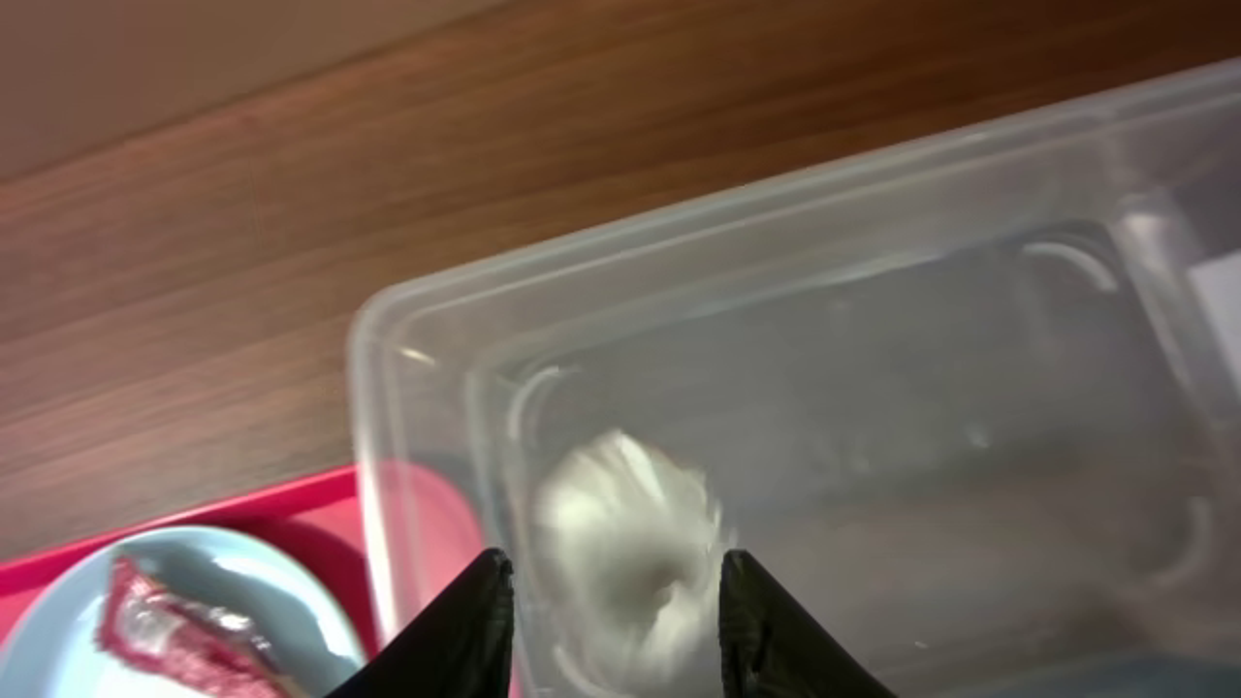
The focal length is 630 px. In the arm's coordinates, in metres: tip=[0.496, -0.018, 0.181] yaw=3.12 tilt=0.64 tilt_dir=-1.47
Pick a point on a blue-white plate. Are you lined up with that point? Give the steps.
Blue-white plate: at (218, 565)
Spot straight below the gripper: (652, 515)
Offset right in the image ≈ -0.194 m
Offset up in the image ≈ -0.025 m
Image right, in the arm's axes = (cos(yaw), sin(yaw)) = (cos(3.12), sin(3.12)) = (-1.000, 0.022)
Image up, in the arm's axes = (-sin(yaw), cos(yaw)) = (-0.022, -1.000)
Move = offset right × image right + offset up × image up = -0.194 × (-1.000, 0.022) + (-0.025) × (-0.022, -1.000) = (0.195, 0.021) m
Target = tip + move = (0.496, -0.018) + (0.195, 0.021) = (0.691, 0.003) m
Distance to move = √(0.195² + 0.021²) = 0.196 m
Lined up (within 0.02 m)? 0.196 ≥ 0.02, so no
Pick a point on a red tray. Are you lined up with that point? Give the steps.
Red tray: at (303, 514)
Spot straight below the gripper: (652, 515)
Offset right in the image ≈ -0.163 m
Offset up in the image ≈ -0.004 m
Image right, in the arm's axes = (cos(yaw), sin(yaw)) = (cos(3.12), sin(3.12)) = (-1.000, 0.022)
Image up, in the arm's axes = (-sin(yaw), cos(yaw)) = (-0.022, -1.000)
Move = offset right × image right + offset up × image up = -0.163 × (-1.000, 0.022) + (-0.004) × (-0.022, -1.000) = (0.163, 0.000) m
Target = tip + move = (0.496, -0.018) + (0.163, 0.000) = (0.659, -0.018) m
Distance to move = √(0.163² + 0.000²) = 0.163 m
Lined up (within 0.02 m)? 0.163 ≥ 0.02, so no
